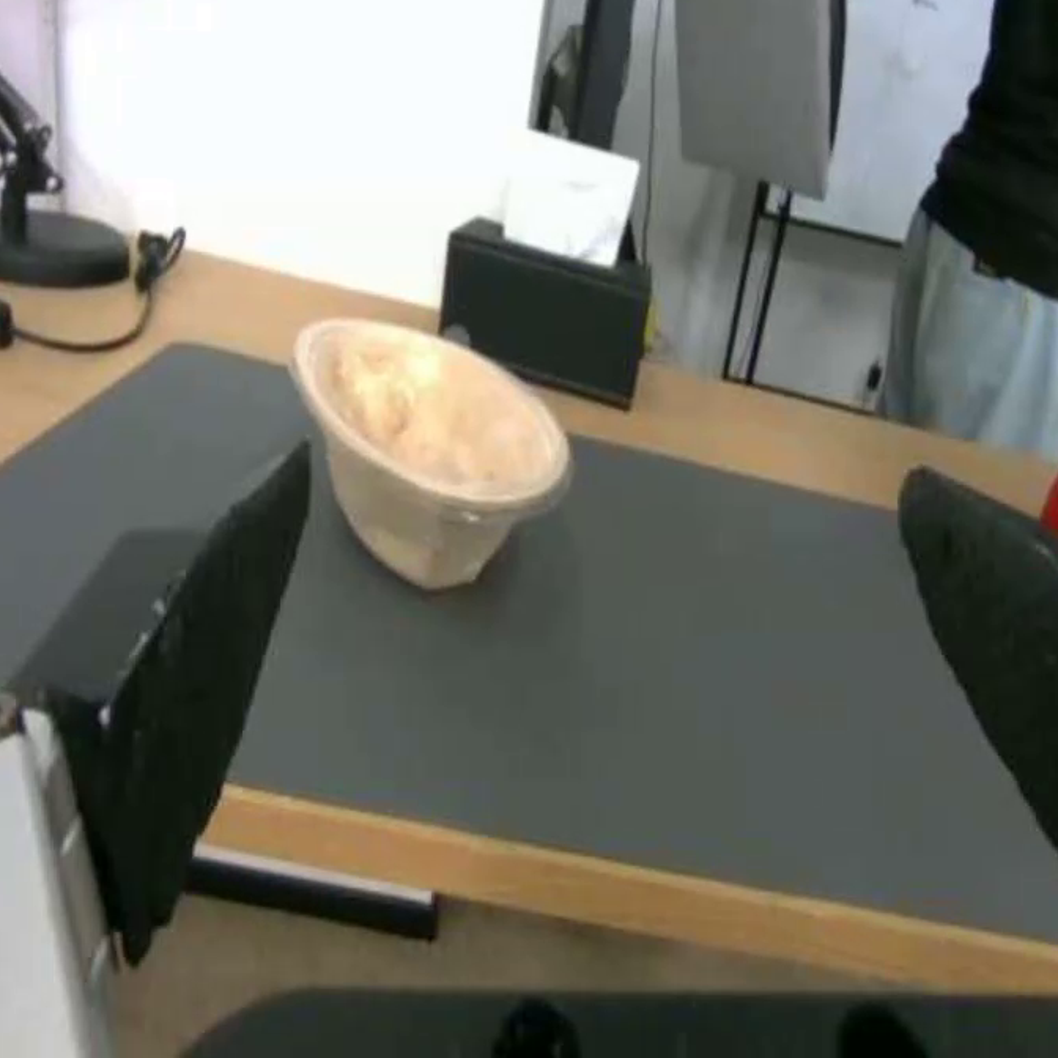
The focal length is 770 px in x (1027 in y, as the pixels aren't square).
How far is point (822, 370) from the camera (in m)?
3.463
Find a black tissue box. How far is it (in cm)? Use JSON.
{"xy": [562, 320], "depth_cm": 74.3}
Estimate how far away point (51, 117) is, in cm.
86.7
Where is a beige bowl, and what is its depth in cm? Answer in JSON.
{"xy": [447, 449], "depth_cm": 50.6}
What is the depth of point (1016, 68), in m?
1.253
